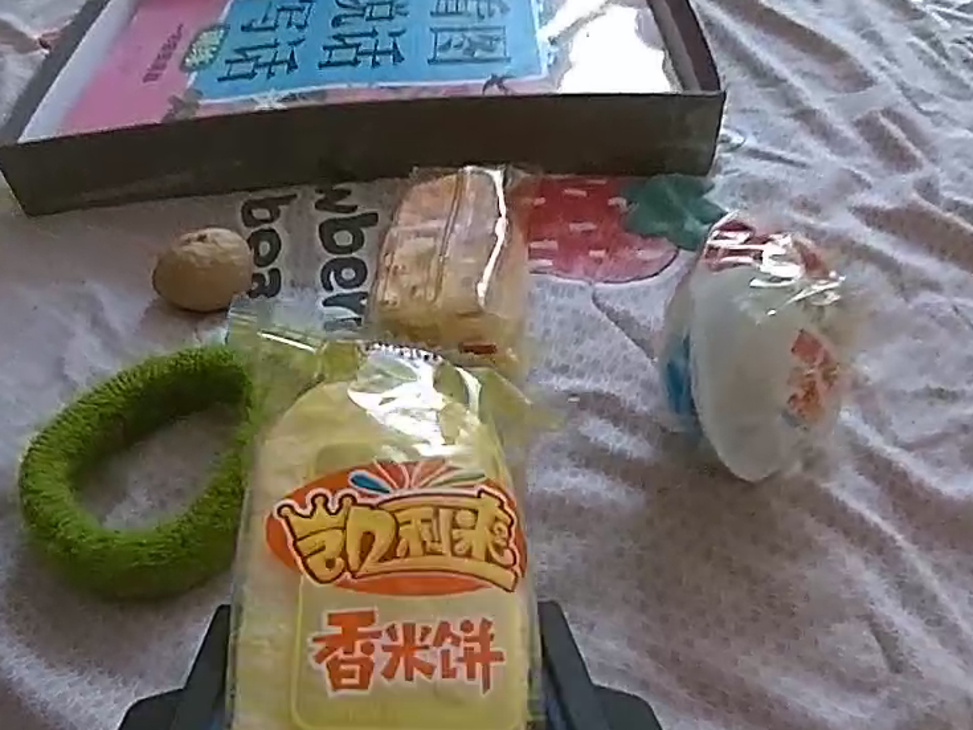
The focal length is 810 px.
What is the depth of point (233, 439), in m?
0.225
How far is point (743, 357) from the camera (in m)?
0.172
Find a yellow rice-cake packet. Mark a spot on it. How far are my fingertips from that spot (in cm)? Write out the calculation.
Where the fingertips would meet: pixel (399, 642), depth ≈ 12.9 cm
Yellow rice-cake packet: pixel (381, 636), depth ≈ 9.5 cm
Forward = object depth − fingertip depth = 9.5 − 12.9 = -3.4 cm
Right of the fingertips ≈ -0.2 cm
Down from the fingertips ≈ -1.0 cm
Total distance = √(forward² + right² + down²) = √((-3.4)² + (-0.2)² + (-1.0)²) = 3.5 cm
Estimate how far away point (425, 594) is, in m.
0.099
